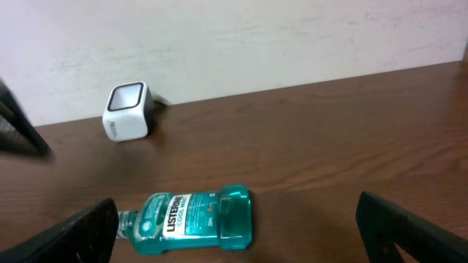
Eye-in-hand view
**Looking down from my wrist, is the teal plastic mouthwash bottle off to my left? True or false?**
True.

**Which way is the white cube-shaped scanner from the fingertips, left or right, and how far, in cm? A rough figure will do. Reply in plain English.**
Close to 21 cm left.

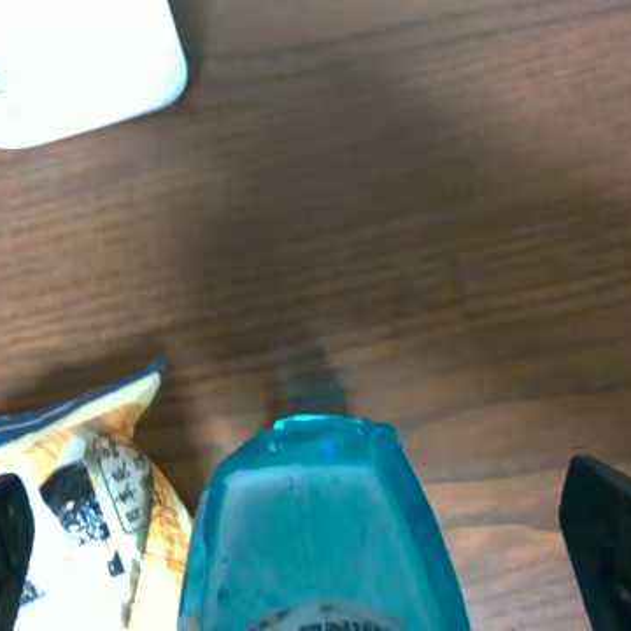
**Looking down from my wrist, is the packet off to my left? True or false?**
True.

